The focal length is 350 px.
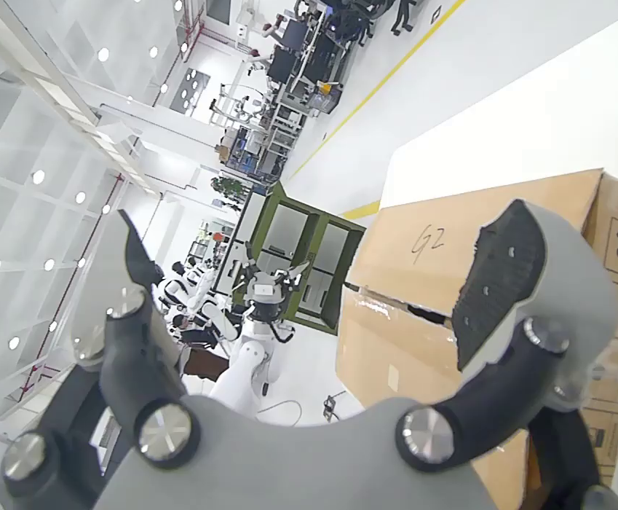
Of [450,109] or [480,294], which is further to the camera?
[450,109]

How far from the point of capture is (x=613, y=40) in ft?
1.20

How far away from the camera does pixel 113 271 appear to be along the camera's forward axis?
0.320 ft

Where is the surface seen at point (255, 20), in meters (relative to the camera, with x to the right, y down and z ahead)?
(-1.008, -4.116, 5.637)

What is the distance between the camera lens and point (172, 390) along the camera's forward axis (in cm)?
7.5

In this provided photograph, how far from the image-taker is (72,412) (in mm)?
78

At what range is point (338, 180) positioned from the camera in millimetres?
3689

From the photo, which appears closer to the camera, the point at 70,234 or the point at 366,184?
the point at 366,184

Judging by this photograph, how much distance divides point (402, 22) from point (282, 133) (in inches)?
126.77

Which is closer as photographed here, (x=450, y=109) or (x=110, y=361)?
(x=110, y=361)

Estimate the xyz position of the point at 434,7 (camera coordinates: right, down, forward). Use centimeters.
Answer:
(107.3, -209.7, 267.2)

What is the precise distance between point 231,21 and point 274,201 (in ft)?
18.33

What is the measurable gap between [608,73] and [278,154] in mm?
6078

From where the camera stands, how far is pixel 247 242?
2077 millimetres

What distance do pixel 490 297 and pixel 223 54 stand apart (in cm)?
699.5

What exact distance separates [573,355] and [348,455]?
53 mm

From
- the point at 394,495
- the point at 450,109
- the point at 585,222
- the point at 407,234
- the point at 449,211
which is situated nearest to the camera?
the point at 394,495

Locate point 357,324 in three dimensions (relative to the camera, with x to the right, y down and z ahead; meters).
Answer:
(0.057, 0.091, 0.468)

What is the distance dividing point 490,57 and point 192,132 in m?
5.05

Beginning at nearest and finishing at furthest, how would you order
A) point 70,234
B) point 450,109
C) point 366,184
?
point 450,109 → point 366,184 → point 70,234

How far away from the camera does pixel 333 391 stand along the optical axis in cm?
224.3

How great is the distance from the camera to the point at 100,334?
87 mm

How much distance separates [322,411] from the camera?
2.27m
